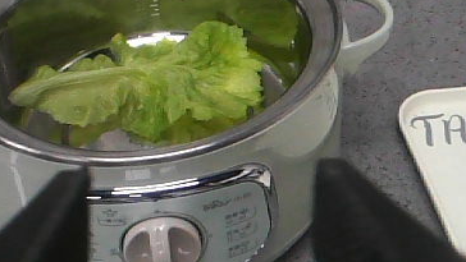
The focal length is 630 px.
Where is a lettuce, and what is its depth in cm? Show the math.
Pixel: (170, 92)
Edge pixels: (27, 107), (259, 72)
Span in pixels = sqrt((259 - 27)^2 + (107 - 72)^2) = 235 px
Real span ≈ 15.5 cm
Distance = focal length * real span / span in pixels = 630 * 15.5 / 235 = 41.6 cm
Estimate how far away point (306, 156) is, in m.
0.34
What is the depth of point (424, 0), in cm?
61.3
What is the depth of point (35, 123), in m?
0.41
